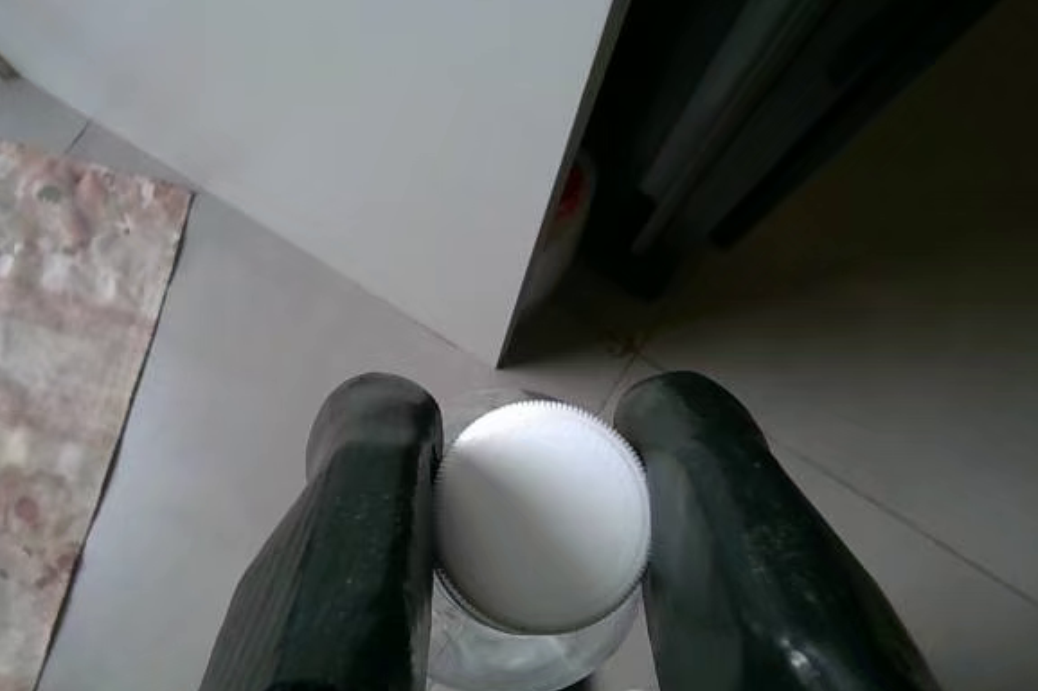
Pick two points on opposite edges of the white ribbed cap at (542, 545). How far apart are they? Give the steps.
True span ≈ 2.7 cm
Edge pixels: (542, 402), (542, 632)
Span in pixels = 632 - 402 = 230 px
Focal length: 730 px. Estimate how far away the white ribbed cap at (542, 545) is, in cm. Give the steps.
Depth = focal length × true span / span in pixels = 730 × 2.7 / 230 = 8.6 cm
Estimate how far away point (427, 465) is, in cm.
8.2
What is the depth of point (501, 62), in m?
0.224
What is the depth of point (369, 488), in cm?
7.0
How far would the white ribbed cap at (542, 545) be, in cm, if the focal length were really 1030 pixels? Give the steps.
Depth = focal length × true span / span in pixels = 1030 × 2.7 / 230 = 12.1 cm
